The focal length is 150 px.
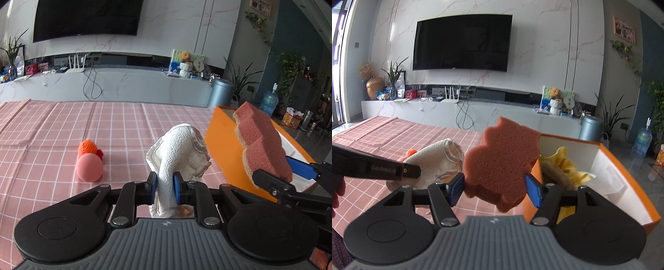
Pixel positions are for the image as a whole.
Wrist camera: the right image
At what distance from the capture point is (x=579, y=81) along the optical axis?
1.564m

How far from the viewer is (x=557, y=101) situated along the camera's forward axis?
1.563 meters

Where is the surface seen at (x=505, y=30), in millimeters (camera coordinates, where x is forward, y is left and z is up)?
(1365, -108, 1175)

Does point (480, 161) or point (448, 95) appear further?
point (448, 95)

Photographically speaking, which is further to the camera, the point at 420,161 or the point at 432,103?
the point at 432,103

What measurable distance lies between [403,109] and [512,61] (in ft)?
4.764

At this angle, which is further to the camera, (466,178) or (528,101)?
(528,101)

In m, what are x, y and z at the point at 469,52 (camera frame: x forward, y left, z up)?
(1.514, 0.290, 0.963)

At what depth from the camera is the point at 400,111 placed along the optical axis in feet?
5.646

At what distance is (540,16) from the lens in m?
1.319

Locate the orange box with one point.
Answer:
(630, 199)

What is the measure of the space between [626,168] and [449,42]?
2426 millimetres

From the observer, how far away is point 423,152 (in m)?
0.208

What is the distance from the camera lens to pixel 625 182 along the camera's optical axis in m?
0.232

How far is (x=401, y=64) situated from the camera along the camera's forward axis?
1.720 meters

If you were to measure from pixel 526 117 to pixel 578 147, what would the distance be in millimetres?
1229

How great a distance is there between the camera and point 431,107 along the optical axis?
5.425 ft

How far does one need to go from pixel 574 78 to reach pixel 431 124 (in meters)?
1.786
